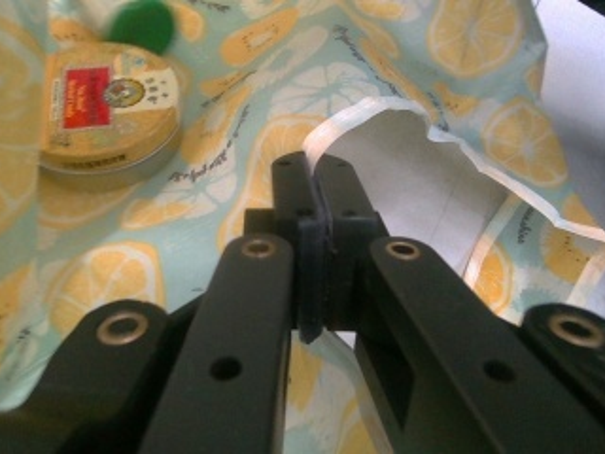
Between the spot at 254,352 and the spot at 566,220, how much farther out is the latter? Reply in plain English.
The range offset of the spot at 566,220 beyond the spot at 254,352 is 16.5 cm.
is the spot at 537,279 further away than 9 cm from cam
yes
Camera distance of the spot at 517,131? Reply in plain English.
The distance from the camera to the spot at 517,131 comes out to 24.0 cm.
